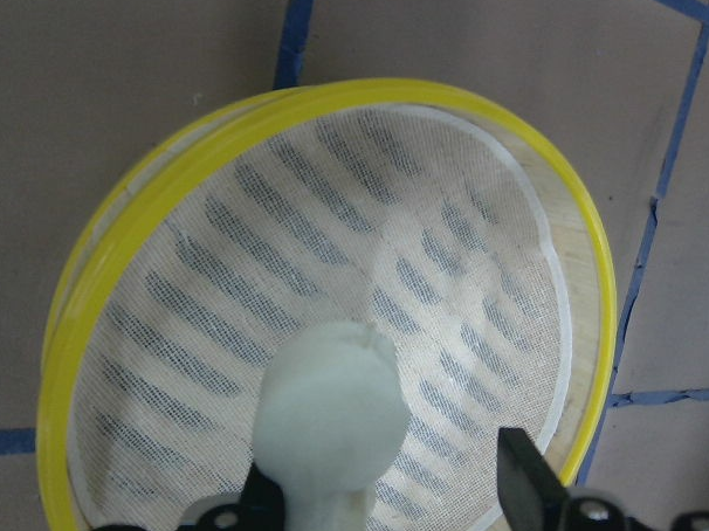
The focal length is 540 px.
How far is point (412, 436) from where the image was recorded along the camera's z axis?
252 millimetres

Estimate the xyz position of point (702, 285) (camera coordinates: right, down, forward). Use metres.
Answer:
(0.238, 0.014, 0.371)

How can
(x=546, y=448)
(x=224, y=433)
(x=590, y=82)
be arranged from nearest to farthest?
(x=224, y=433) < (x=546, y=448) < (x=590, y=82)

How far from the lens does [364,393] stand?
143 millimetres

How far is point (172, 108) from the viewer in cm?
19.5

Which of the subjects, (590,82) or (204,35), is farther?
(590,82)

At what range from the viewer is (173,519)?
20.7 centimetres

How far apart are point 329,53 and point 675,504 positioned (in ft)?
1.41

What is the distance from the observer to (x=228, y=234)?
0.630 feet

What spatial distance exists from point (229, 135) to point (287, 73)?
0.243 ft

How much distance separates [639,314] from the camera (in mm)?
346

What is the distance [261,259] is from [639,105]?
235mm

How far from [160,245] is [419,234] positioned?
100 mm

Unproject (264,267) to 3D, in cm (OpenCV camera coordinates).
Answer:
(-3.3, 0.1, 20.1)

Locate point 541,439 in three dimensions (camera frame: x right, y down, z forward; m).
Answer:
(0.089, 0.083, 0.261)

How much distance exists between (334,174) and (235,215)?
3.9 centimetres

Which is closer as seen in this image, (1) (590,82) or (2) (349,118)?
(2) (349,118)

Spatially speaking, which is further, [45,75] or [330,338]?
[45,75]

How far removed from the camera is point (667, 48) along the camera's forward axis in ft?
0.99

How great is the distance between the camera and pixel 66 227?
18.9 cm

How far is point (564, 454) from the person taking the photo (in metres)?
0.26

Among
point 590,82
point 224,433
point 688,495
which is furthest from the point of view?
point 688,495

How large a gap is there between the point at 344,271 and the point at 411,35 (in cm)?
10.4
